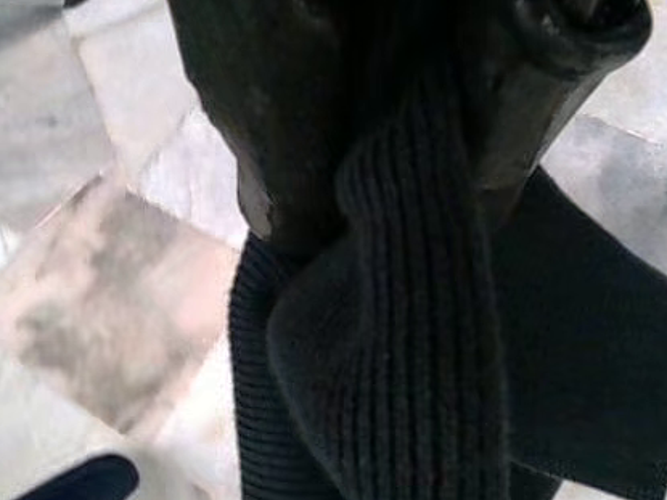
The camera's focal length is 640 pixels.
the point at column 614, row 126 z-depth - 658 millimetres
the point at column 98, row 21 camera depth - 885 millimetres
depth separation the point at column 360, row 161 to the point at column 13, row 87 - 870 millimetres
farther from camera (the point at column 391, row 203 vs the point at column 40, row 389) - The point at column 40, row 389
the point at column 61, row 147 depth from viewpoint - 900 millimetres
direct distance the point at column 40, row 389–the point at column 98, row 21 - 520 millimetres
